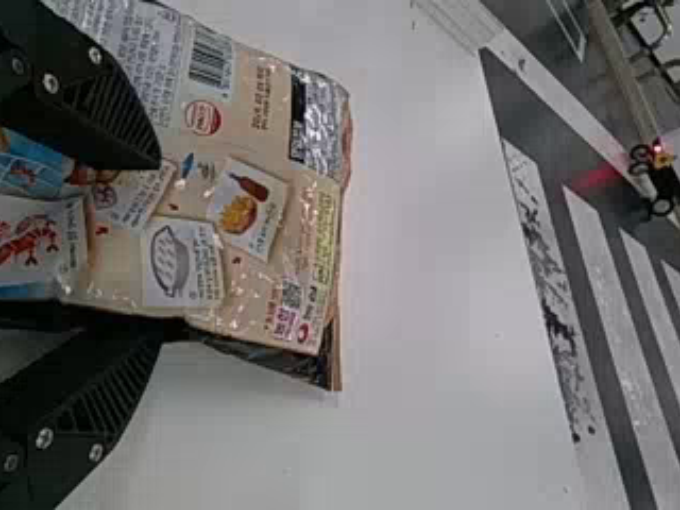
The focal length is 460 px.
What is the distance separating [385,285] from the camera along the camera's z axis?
0.305 m

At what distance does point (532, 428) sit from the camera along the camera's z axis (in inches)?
14.23

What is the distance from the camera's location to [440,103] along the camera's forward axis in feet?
1.545

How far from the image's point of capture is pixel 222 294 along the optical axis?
16.6cm

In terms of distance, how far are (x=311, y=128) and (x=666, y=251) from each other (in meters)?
5.332

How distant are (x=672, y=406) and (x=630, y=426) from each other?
83.4 cm

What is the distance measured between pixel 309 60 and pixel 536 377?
12.39 inches

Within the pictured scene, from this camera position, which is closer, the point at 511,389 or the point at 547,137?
the point at 511,389

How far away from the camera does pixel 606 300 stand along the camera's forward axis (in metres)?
2.907

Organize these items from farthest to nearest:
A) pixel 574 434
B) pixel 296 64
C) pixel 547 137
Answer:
pixel 547 137, pixel 574 434, pixel 296 64

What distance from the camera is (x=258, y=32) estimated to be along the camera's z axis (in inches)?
12.27

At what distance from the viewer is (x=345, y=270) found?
285mm

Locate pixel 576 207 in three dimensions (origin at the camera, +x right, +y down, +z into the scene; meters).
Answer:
(1.601, -0.326, 3.203)

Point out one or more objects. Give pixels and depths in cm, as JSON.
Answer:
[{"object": "bag", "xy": [209, 181], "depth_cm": 18.1}]

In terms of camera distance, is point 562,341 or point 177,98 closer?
point 177,98

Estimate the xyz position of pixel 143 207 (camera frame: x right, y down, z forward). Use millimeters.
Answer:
(-71, -17, 162)

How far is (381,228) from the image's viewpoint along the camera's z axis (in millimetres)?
326

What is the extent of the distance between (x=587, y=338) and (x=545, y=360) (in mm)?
2379
